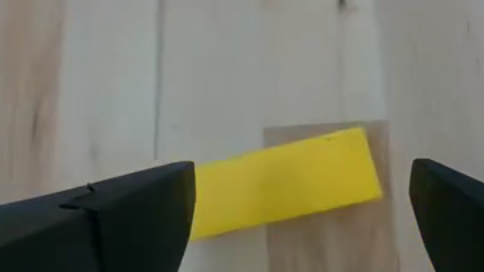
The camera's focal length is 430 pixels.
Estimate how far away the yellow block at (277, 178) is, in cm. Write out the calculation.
Actual size ~ 2.7 cm
Edge pixels: (270, 146), (287, 219)
Size in the image = sqrt((287 - 270)**2 + (219 - 146)**2) = 75 px
Depth = focal length * actual size / size in the image = 430 * 2.7 / 75 = 15.5 cm
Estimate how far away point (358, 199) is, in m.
0.15
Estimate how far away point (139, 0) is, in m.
0.19
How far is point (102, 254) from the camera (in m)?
0.07
